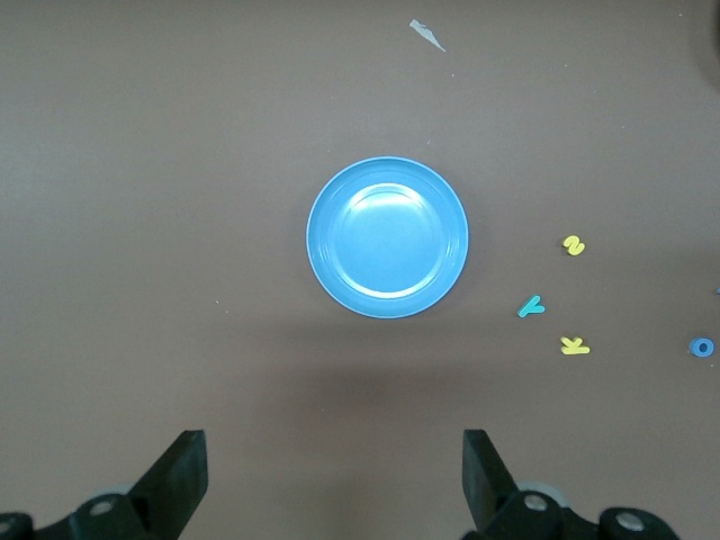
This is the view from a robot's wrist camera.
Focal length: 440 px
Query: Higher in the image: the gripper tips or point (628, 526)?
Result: The gripper tips are higher in the image.
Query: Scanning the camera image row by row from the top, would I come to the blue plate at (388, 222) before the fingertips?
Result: Yes.
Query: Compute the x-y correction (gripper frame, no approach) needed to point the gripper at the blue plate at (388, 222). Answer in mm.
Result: 41 millimetres to the right and 94 millimetres up, roughly.
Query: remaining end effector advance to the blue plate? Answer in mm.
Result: 394 millimetres in the pointing direction.
